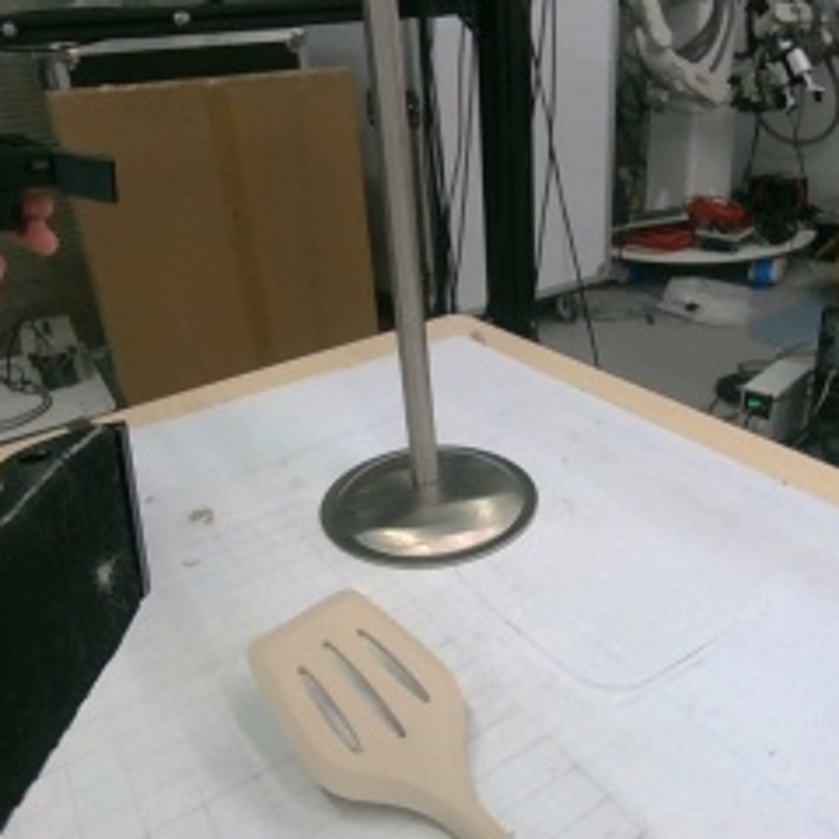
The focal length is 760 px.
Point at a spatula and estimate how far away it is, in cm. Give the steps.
Location: (361, 690)
Edges: (314, 775), (459, 692)
Apparent size = sqrt((459 - 314)^2 + (775 - 692)^2) = 167 px
Actual size: about 7.5 cm
Distance = focal length * actual size / apparent size = 760 * 7.5 / 167 = 34.1 cm
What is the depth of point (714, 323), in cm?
258.9
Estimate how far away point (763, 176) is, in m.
3.210
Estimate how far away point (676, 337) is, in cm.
251.4
